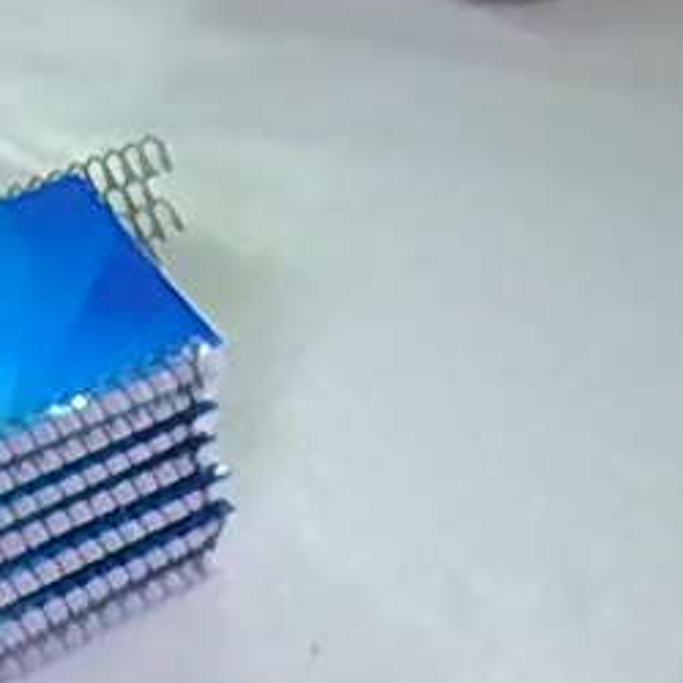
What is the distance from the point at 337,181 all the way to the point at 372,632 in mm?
195

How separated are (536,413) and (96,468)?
0.172 m

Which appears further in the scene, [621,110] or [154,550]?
[621,110]

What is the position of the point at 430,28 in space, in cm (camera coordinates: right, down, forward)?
(3.7, -12.8, 65.6)

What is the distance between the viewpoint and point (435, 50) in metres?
0.645

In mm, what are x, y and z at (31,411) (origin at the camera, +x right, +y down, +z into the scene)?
(-74, 17, 384)

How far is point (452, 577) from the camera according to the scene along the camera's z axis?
47.0cm

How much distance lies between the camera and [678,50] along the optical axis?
65.8 cm

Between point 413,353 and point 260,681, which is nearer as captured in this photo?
point 260,681

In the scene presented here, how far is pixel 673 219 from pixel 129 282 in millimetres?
265

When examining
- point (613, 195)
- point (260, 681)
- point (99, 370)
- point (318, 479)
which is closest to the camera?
point (99, 370)

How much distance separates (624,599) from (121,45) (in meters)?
0.306

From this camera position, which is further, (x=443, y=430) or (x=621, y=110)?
(x=621, y=110)

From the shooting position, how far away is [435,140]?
60.7 centimetres

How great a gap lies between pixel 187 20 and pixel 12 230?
241mm

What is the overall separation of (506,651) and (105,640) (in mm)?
109

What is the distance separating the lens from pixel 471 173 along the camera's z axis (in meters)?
0.597

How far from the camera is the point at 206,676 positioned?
0.431 metres

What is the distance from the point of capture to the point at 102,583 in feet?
1.380

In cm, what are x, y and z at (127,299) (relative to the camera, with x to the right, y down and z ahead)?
(-5.5, -1.1, 41.0)

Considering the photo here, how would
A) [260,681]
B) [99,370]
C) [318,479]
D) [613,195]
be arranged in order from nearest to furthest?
[99,370] → [260,681] → [318,479] → [613,195]

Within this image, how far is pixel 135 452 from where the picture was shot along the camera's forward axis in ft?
1.334

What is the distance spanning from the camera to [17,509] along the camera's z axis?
395 millimetres
